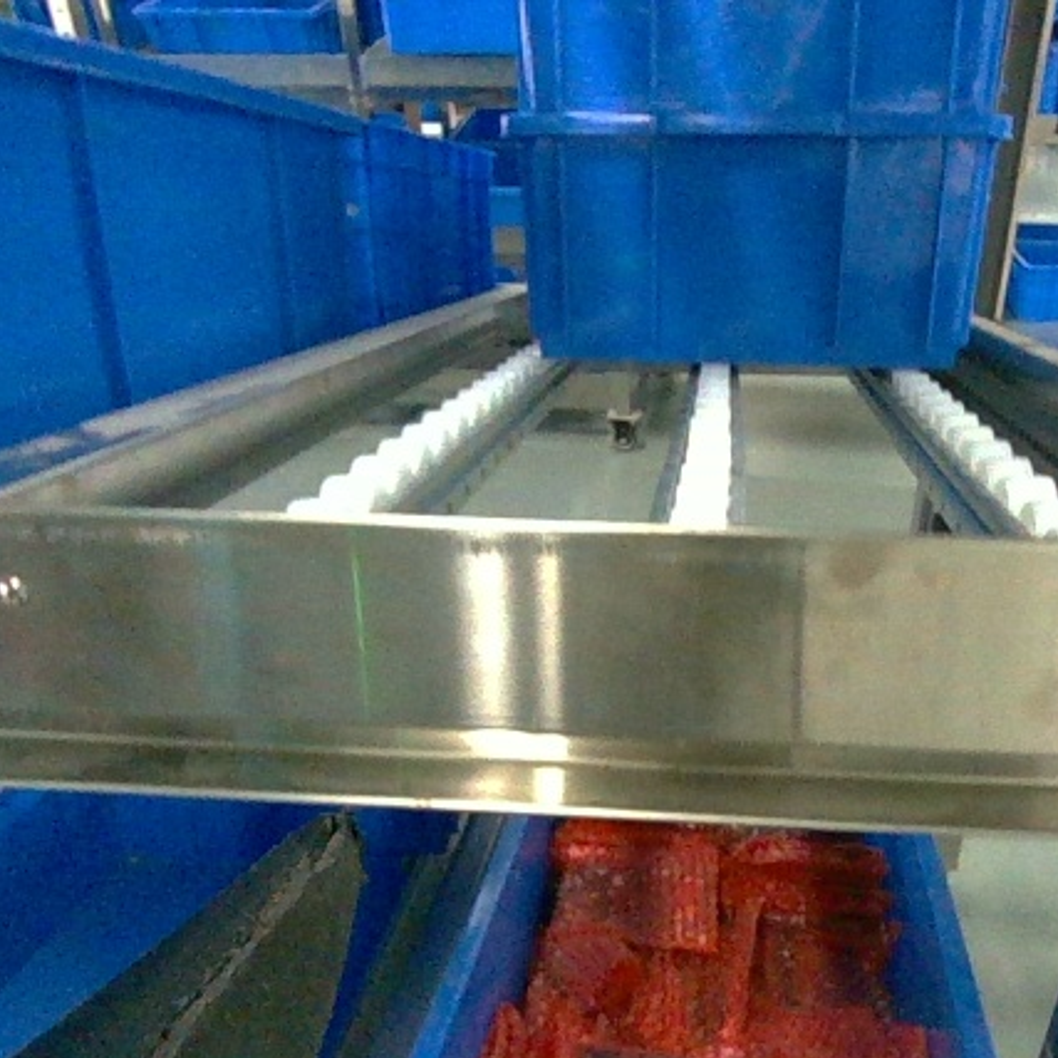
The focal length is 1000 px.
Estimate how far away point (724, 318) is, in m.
0.738
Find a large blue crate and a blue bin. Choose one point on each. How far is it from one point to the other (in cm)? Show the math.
Large blue crate: pixel (759, 192), depth ≈ 69.8 cm
Blue bin: pixel (930, 977), depth ≈ 70.5 cm
Gap across the image ≈ 56.8 cm
Depth gap = 70.5 - 69.8 = 0.7 cm
Distance = √(gap across the image² + depth gap²) = √(56.8² + 0.7²) = 56.8 cm
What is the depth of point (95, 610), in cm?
30.5
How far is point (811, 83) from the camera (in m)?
0.671
